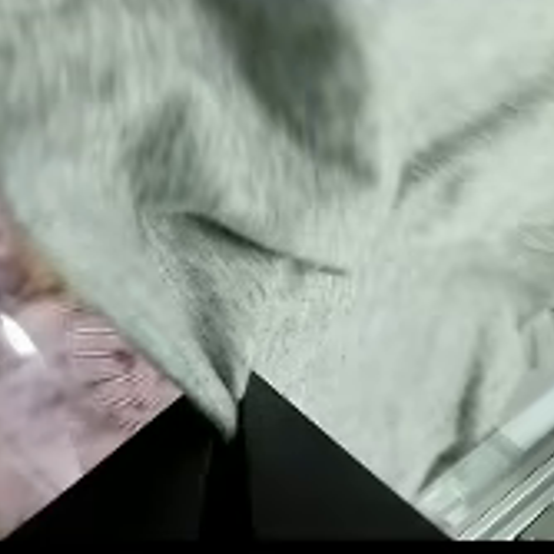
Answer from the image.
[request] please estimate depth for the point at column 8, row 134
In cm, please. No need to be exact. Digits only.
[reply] 13
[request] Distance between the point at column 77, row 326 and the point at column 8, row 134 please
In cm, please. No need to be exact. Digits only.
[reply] 5
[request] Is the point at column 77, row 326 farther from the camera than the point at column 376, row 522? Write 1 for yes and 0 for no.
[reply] 1
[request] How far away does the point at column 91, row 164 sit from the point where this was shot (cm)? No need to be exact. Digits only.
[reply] 14
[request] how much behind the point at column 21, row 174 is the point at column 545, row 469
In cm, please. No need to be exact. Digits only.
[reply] 35
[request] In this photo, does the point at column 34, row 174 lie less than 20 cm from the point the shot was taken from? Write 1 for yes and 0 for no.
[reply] 1
